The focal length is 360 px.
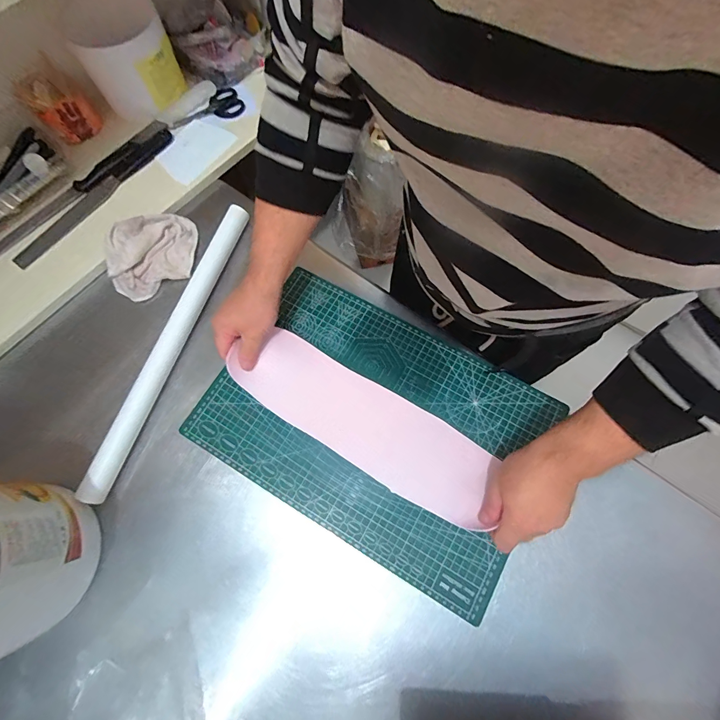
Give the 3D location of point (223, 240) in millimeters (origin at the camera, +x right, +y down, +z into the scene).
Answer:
(-213, -186, 555)

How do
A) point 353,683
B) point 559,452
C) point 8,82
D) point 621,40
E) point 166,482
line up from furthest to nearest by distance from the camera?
1. point 8,82
2. point 166,482
3. point 353,683
4. point 559,452
5. point 621,40

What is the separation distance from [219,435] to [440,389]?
1.018 ft

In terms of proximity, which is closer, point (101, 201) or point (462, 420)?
point (462, 420)

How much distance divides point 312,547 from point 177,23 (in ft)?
2.983

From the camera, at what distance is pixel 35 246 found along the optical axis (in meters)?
0.564

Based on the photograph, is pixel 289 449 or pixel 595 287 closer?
pixel 595 287

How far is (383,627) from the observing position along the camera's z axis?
418 mm

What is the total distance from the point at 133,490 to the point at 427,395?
0.412 meters

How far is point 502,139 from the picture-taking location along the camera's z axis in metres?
0.193

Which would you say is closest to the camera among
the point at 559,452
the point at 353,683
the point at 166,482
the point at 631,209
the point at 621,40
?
the point at 621,40

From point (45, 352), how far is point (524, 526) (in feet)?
2.329

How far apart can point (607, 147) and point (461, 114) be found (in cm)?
7.4

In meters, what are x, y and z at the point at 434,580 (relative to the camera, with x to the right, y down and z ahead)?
(0.090, 0.266, 0.430)

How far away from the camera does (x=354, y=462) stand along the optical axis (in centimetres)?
46.8

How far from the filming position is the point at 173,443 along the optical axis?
48.5 cm

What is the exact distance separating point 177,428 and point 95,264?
29.8 cm

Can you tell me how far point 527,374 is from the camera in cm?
70.0

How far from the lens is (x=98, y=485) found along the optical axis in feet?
1.456

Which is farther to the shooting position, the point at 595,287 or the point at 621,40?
the point at 595,287

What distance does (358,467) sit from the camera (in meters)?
0.466

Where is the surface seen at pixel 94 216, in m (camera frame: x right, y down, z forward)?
(-0.434, -0.234, 0.581)

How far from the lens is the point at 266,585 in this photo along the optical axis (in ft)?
1.453
